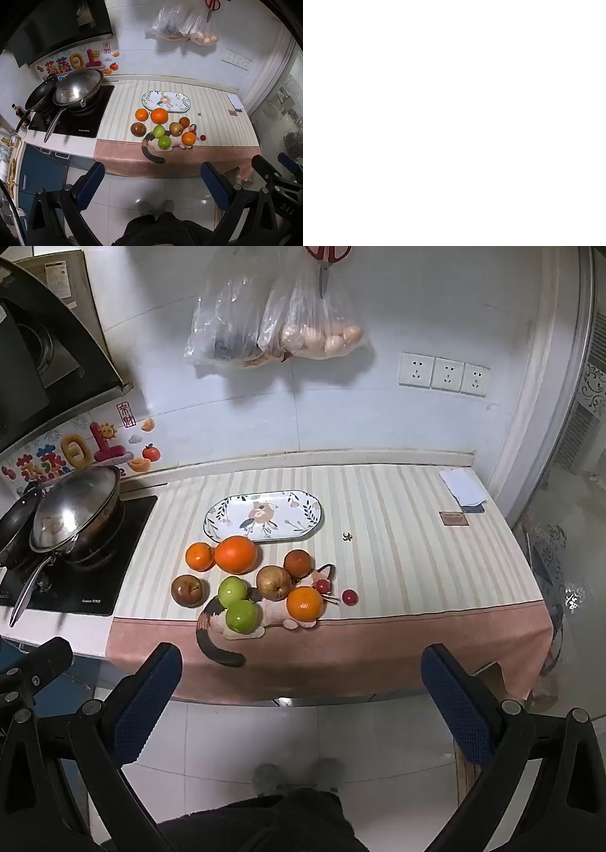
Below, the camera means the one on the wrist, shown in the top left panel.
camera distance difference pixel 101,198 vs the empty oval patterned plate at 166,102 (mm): 342
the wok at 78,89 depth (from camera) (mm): 460
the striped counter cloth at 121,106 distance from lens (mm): 641
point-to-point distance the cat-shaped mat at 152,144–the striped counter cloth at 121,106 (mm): 296
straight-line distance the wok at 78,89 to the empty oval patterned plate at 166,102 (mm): 481
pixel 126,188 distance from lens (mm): 1091
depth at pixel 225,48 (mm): 495
